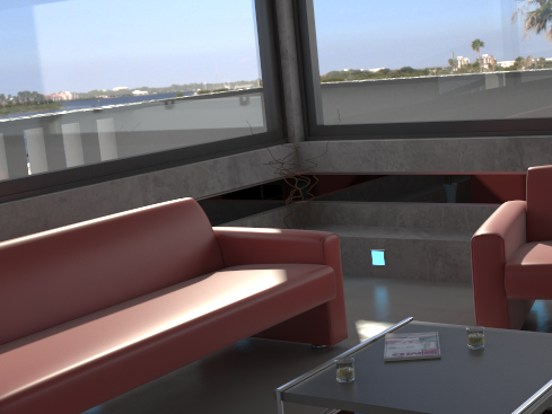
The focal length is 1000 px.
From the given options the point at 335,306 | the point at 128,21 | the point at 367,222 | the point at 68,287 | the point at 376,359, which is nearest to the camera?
the point at 376,359

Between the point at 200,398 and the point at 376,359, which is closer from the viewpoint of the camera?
the point at 376,359

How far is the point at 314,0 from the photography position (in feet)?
25.9

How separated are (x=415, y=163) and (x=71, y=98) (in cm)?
254

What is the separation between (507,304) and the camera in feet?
17.0

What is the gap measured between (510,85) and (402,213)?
127 centimetres

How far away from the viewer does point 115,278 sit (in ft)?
17.4

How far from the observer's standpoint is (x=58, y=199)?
20.1ft

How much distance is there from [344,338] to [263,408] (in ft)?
3.29

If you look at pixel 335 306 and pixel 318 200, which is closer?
pixel 335 306

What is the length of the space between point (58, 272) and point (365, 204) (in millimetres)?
3220

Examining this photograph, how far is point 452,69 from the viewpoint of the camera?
23.9ft

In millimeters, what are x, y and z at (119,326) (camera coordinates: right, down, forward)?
(-707, 541, 4614)

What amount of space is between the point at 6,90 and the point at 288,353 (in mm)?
2260

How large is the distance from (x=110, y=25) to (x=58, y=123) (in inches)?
31.1

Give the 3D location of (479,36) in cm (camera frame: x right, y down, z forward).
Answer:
(146, -123, 710)

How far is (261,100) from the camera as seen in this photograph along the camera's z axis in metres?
7.90

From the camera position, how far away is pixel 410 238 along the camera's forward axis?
23.3 ft

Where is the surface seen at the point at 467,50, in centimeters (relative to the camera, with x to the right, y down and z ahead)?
(139, -114, 717)

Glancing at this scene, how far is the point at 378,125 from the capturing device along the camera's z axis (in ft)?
25.2

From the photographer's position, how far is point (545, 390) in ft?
11.4

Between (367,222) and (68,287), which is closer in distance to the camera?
(68,287)

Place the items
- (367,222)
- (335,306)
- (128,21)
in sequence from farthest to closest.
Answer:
(367,222), (128,21), (335,306)
